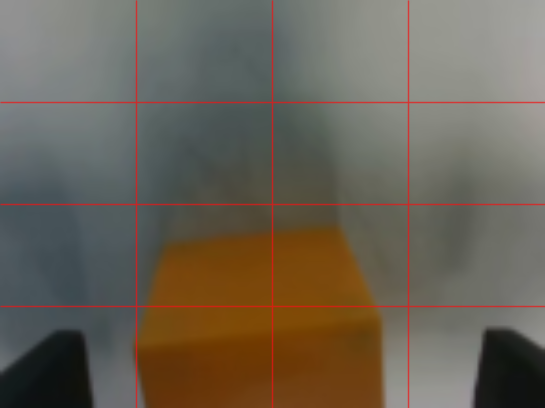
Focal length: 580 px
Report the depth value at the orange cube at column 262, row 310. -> 4.3in, roughly.
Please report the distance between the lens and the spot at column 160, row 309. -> Somewhere near 4.4in.
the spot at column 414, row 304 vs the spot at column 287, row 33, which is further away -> The spot at column 414, row 304 is more distant.
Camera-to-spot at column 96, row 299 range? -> 5.6in from the camera.
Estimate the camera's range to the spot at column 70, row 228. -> It's about 5.3in away.
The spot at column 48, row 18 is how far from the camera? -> Estimated at 4.6in.
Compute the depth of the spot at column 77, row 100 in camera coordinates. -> Roughly 4.9in.
